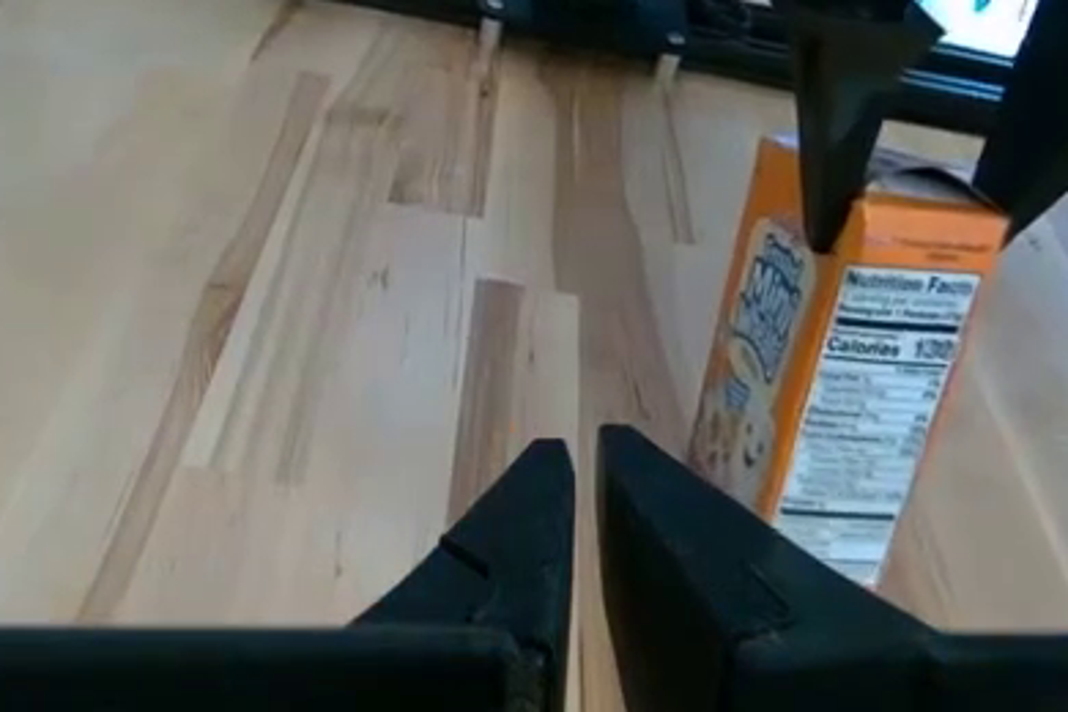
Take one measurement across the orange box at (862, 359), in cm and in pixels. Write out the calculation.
Physical size: about 6.6 cm
Edges: (720, 306), (945, 391)
Apparent size = sqrt((945 - 720)^2 + (391 - 306)^2) = 241 px
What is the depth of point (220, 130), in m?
0.420
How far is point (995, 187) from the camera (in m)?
0.222
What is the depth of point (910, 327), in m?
0.222
